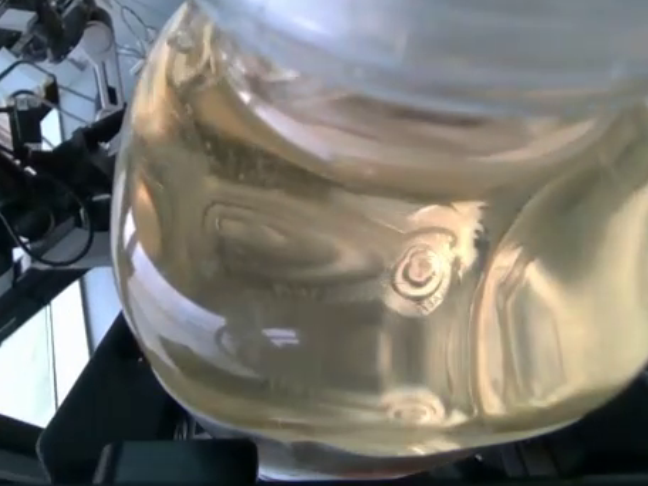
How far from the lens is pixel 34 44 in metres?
1.293

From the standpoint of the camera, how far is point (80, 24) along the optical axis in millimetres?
1386

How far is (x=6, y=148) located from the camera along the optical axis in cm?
45.9

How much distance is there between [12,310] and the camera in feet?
1.708

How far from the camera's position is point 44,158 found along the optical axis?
47.0cm

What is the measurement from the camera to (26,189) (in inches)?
18.34

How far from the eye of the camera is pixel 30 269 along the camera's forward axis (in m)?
0.510
